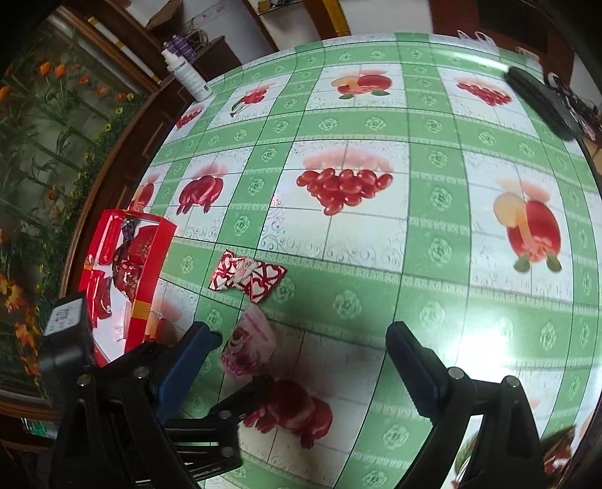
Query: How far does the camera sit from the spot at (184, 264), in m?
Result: Its depth is about 0.258 m.
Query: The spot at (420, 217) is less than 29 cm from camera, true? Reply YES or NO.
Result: YES.
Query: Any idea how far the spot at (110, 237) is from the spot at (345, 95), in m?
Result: Looks like 0.461 m.
